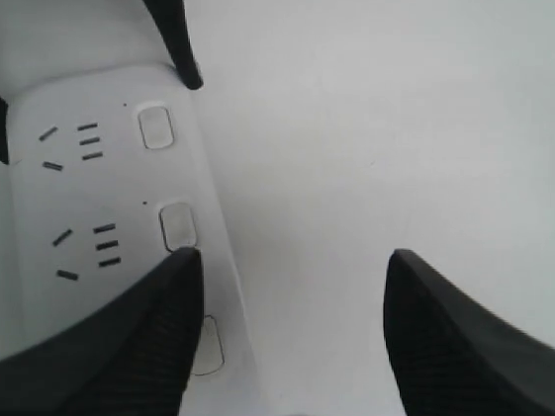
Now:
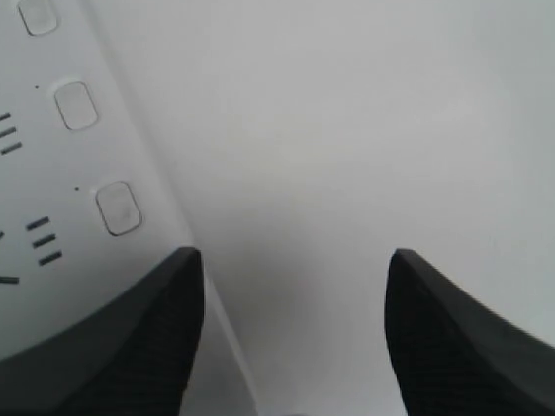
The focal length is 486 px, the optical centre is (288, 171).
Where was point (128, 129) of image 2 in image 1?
[250, 376]
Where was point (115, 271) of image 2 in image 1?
out of view
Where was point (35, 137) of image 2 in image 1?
hidden
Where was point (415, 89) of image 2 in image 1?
hidden
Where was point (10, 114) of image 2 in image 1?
hidden
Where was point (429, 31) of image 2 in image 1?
out of view
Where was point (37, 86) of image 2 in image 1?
hidden
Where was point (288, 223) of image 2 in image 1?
out of view
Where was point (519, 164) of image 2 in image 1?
out of view
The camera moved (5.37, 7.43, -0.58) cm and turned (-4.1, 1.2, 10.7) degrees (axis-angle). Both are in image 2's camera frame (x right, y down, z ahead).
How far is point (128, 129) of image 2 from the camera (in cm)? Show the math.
Same point in image 1: (250, 376)
Lens distortion: small
Without the rotation = (250, 376) rotated by (4.1, -1.2, -10.7) degrees = (276, 341)
Shift in y = 341 − 129 = 212 px
Pixels from centre = 341 − 171 = 170 px
Depth = (focal length × move down − pixels from centre × move ahead) / shift = (486 × 7.43 − 170 × (-0.58)) / 212 = (3610.98 − (-98.6)) / 212 = 3709.58 / 212 = 17.5 cm
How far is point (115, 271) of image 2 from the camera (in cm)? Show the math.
Same point in image 1: out of view, so can't triangulate
Depth by eye ≈ 16.2 cm
